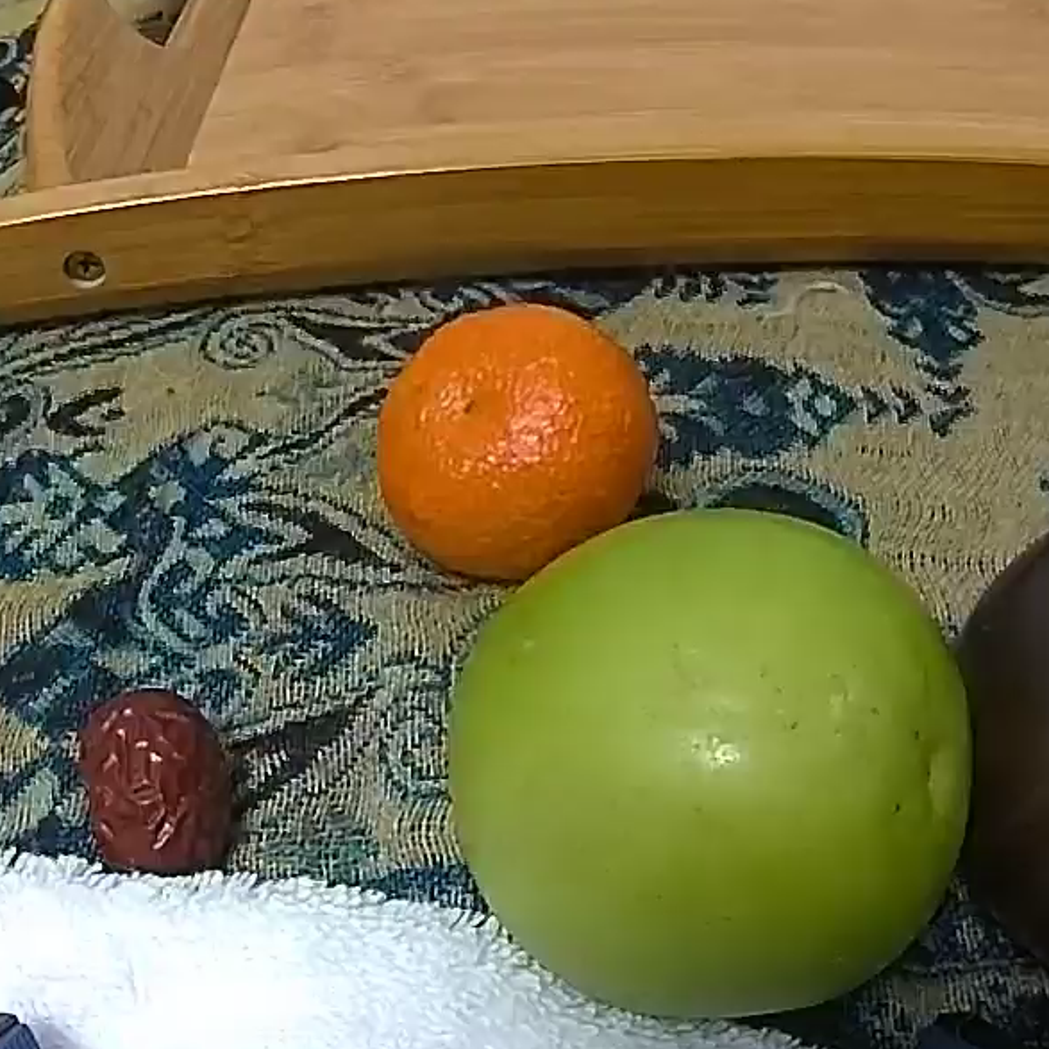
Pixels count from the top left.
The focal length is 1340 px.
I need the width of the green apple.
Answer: approximately 5.7 cm
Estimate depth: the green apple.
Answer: approximately 13.0 cm
